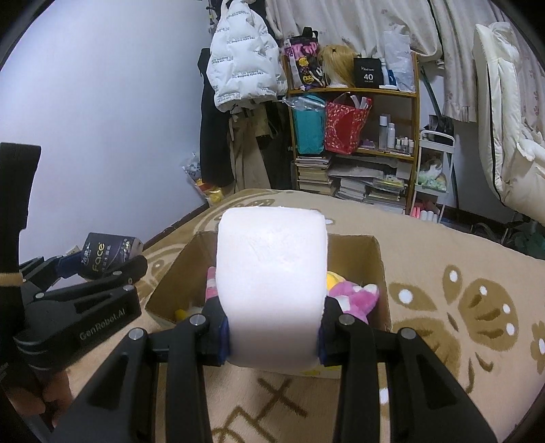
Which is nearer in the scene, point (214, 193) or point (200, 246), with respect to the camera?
point (200, 246)

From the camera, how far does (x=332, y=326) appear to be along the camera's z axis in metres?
0.075

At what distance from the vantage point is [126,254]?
14.6 cm

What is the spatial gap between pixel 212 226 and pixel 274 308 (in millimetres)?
476

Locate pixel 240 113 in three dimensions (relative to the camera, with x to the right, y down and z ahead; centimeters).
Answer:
(-16.7, -60.1, 100.1)

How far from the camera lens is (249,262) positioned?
7.9 centimetres

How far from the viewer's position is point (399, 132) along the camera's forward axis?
946 millimetres

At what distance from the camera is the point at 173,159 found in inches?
44.61

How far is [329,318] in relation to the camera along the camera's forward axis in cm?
7.9

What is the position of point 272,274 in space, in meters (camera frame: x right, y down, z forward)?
(0.000, 0.018, 0.077)

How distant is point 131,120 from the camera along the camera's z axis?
851 mm

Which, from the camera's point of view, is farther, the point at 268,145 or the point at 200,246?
the point at 268,145

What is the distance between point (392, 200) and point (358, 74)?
0.699m

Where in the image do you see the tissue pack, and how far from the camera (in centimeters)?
[108,258], 14.2 centimeters

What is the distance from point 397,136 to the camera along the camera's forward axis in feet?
3.126

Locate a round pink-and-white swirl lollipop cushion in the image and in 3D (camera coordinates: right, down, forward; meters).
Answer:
(272, 279), at (0.000, 0.020, 0.077)

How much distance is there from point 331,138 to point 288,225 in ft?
3.304

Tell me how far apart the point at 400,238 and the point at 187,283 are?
1.326 feet
